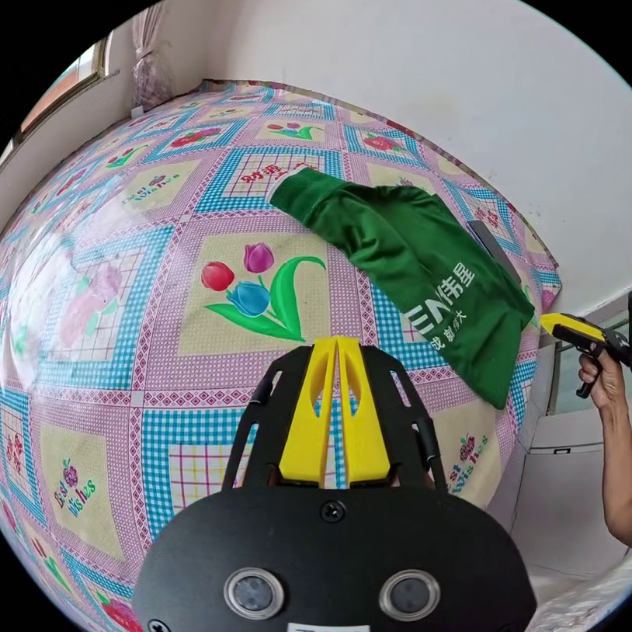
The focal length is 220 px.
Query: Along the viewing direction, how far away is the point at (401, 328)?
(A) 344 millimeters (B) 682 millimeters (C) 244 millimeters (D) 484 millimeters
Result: (C)
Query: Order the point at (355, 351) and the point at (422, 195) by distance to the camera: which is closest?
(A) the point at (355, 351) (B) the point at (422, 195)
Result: (A)
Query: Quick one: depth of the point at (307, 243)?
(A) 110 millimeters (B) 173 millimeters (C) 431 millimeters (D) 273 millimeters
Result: (D)
